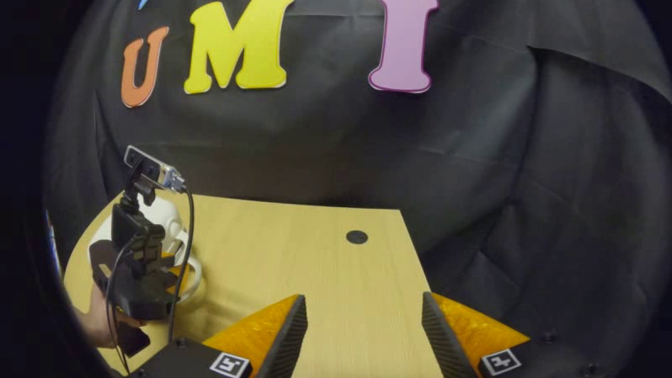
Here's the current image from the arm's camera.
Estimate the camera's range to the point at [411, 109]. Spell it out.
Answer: Sixty-six centimetres.
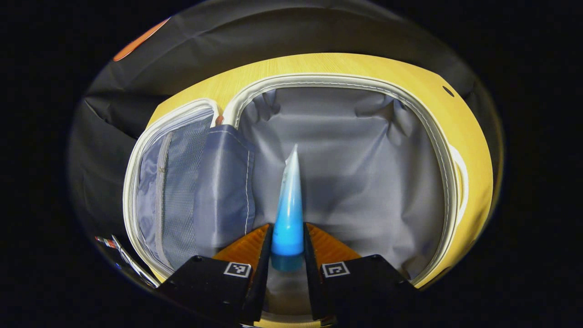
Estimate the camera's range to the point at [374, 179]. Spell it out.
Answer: Fifteen centimetres.
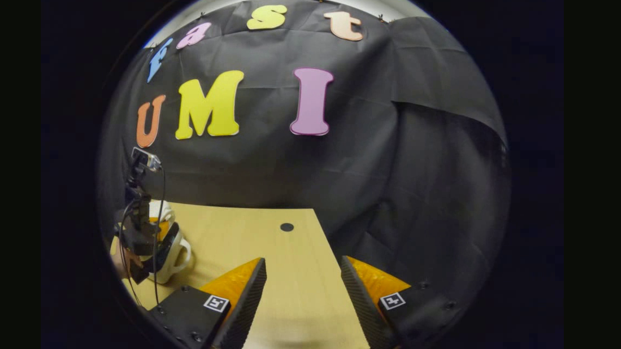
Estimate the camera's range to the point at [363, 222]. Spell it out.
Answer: One hundred five centimetres.
